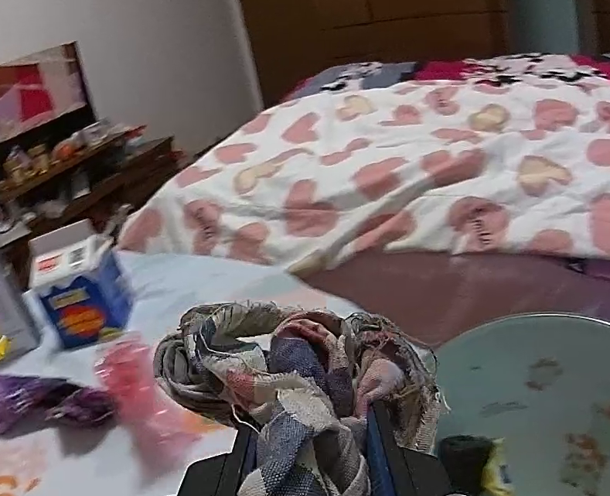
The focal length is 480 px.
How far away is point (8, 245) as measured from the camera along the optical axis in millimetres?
1685

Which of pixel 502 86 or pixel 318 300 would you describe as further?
pixel 502 86

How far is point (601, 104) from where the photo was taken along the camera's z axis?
0.995 metres

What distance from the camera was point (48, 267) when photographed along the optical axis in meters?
0.414

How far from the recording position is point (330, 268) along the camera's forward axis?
33.57 inches

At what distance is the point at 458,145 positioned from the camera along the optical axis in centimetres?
86.7

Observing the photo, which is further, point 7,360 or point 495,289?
point 495,289

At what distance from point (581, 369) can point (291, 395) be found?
32.8 centimetres

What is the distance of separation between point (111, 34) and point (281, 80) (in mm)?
1772

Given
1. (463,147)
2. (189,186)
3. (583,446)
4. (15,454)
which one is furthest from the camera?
(189,186)

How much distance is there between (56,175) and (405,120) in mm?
1652

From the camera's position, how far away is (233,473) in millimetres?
85

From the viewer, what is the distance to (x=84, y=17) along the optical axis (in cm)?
250.8

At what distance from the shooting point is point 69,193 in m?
2.140

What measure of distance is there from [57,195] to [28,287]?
501 mm

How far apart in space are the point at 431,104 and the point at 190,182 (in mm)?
632

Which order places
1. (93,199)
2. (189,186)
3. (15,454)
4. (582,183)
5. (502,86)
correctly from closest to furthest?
(15,454) → (582,183) → (189,186) → (502,86) → (93,199)

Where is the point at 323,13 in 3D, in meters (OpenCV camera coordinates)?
(0.132, -1.724, 3.209)

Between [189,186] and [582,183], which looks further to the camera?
[189,186]

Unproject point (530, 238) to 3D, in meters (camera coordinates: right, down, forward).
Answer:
(0.360, -0.022, 0.707)

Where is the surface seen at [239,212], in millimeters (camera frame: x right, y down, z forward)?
(-134, -74, 970)

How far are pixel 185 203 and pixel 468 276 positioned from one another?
2.014 ft

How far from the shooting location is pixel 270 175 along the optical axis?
38.71 inches
